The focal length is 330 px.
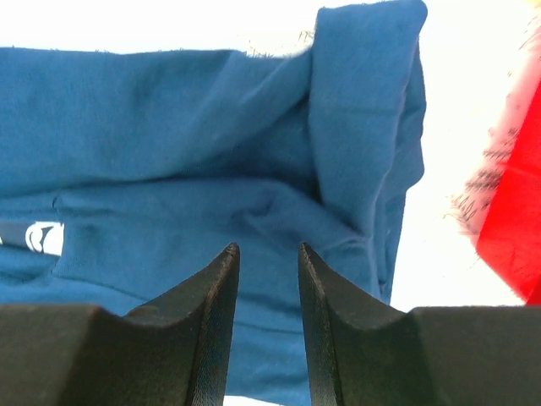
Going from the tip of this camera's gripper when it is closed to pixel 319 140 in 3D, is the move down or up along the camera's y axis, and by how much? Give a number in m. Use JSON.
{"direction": "up", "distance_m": 0.046}

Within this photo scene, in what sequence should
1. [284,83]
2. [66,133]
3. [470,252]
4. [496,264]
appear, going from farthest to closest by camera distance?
[470,252] → [496,264] → [66,133] → [284,83]

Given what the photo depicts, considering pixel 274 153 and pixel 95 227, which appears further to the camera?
pixel 95 227

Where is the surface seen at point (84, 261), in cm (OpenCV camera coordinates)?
(-11.0, 3.2, 19.4)

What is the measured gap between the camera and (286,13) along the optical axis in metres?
0.16

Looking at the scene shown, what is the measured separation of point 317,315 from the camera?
0.09 meters

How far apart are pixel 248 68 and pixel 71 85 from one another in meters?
0.08

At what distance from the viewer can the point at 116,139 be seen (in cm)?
15.3

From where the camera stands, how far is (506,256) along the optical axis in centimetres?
16.6

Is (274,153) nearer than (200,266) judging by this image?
Yes

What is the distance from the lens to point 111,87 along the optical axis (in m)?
0.15

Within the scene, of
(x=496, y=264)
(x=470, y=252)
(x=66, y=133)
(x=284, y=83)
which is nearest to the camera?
(x=284, y=83)

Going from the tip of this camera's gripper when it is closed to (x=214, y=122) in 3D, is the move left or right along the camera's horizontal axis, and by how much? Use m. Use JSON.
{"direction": "left", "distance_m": 0.022}

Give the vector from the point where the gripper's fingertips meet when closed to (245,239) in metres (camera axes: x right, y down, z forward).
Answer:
(-0.013, -0.001, 0.036)

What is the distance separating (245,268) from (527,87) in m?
0.18

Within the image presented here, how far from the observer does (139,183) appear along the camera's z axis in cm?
16.8

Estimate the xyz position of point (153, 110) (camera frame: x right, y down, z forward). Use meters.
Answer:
(-0.053, -0.044, 0.150)

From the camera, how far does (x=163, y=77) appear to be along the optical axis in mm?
149

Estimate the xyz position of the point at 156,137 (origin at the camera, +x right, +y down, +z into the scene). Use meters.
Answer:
(-0.052, -0.032, 0.151)

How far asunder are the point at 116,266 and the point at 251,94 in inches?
5.24

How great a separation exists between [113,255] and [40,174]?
60 mm

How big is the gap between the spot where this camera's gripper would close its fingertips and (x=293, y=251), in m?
0.03

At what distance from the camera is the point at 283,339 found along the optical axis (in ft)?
0.71

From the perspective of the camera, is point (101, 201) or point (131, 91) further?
point (101, 201)

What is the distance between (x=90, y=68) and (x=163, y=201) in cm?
6.9

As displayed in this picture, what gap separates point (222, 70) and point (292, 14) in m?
0.05

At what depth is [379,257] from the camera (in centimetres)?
19.4
